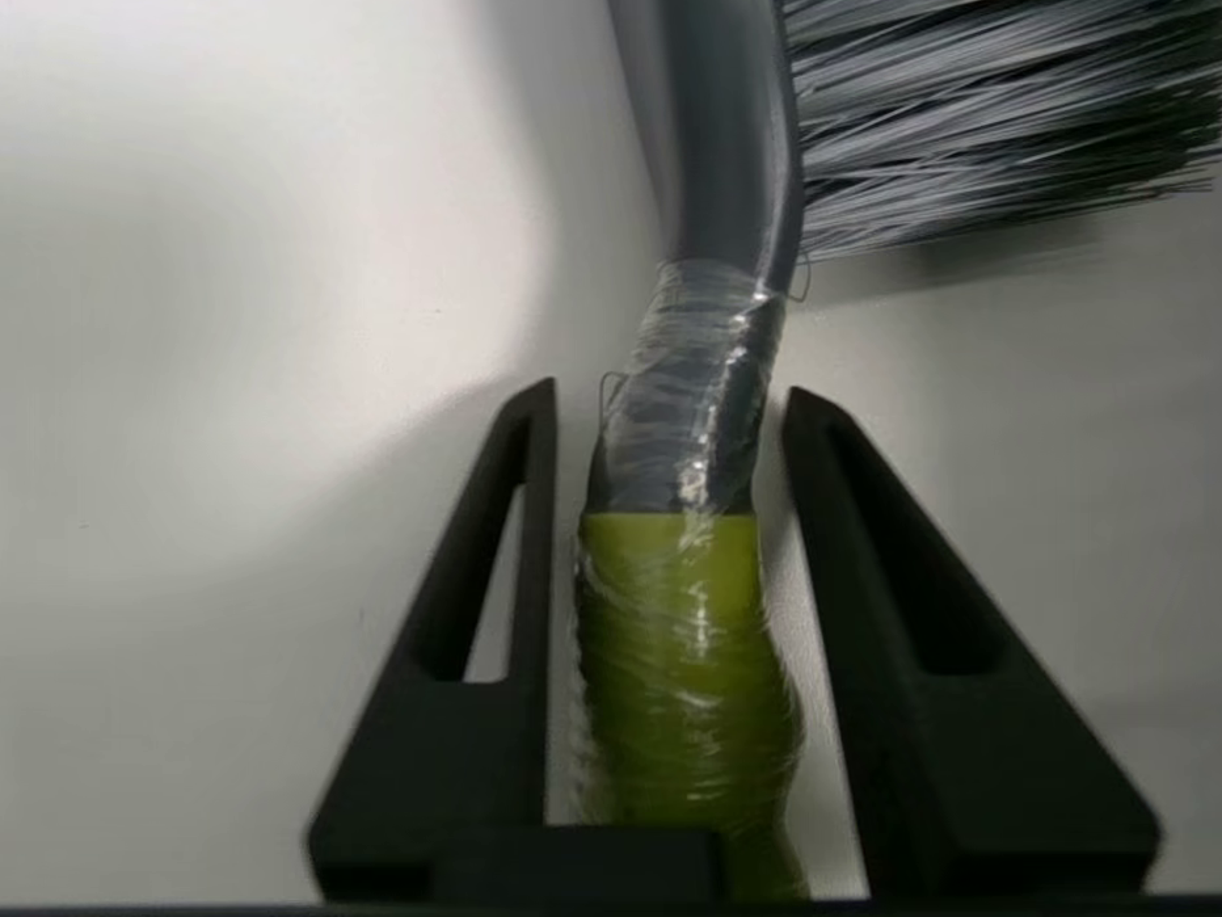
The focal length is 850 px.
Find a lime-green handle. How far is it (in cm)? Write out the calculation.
Location: (692, 711)
Edges: (588, 710), (797, 703)
Size in the image = √((797 − 588)² + (710 − 703)²) = 209 px
Actual size ≈ 2.3 cm
Depth = focal length × actual size ÷ size in the image = 850 × 2.3 ÷ 209 = 9.4 cm
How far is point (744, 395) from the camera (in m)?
0.099
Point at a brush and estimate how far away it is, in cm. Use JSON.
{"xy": [880, 108], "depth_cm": 12.1}
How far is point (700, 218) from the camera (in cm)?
10.3
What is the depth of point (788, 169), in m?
0.103
